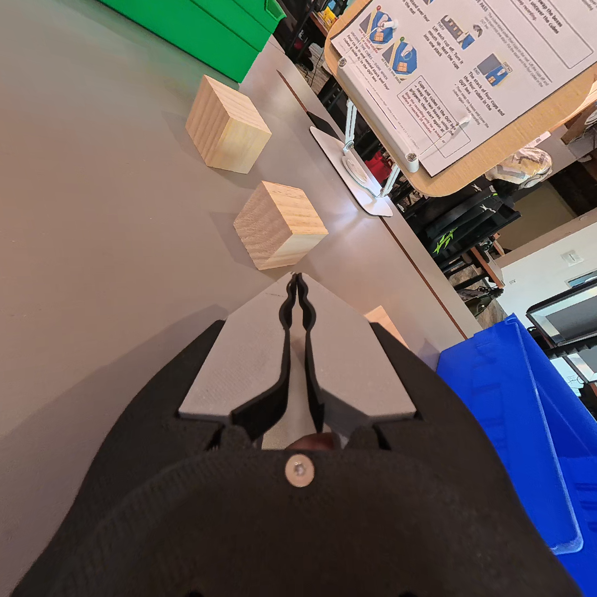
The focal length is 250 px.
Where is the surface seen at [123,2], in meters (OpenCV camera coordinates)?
(-0.184, -0.312, 0.264)

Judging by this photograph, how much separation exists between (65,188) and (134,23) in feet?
0.944

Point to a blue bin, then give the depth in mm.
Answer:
[516, 420], 180 mm

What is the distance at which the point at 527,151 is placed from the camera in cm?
148.5

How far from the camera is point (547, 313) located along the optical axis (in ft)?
2.094

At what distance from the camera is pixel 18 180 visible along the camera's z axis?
133 millimetres

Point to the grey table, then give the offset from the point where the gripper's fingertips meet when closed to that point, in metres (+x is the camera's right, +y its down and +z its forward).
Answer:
(97, 193), offset (-0.126, -0.051, 0.005)

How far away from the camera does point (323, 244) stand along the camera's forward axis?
1.019 feet

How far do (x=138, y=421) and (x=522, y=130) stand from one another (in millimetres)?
518

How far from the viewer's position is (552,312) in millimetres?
632

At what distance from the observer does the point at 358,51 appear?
1.308 feet

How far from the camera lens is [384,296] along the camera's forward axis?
1.138 ft

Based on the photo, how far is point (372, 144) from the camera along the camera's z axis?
2138 millimetres

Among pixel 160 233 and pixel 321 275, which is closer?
pixel 160 233

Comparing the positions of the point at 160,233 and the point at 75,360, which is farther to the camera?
the point at 160,233

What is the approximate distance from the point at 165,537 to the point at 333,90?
8.544 feet

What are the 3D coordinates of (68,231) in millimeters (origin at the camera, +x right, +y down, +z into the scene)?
(-125, -37, 136)

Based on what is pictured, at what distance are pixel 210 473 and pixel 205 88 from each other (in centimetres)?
28.3

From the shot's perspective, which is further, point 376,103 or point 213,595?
point 376,103
